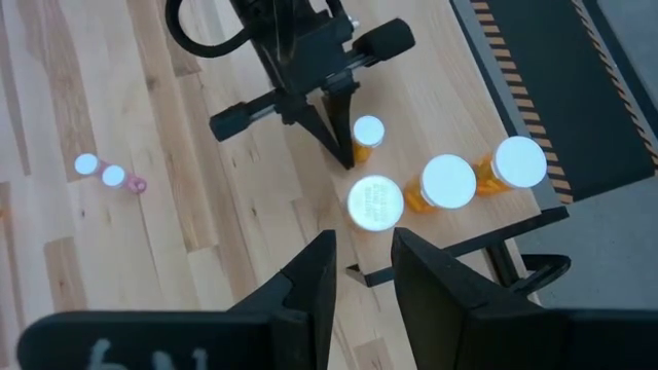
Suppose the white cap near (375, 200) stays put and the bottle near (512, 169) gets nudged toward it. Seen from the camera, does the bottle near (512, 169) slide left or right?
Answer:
Left
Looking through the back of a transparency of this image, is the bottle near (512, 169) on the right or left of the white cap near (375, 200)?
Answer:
Left
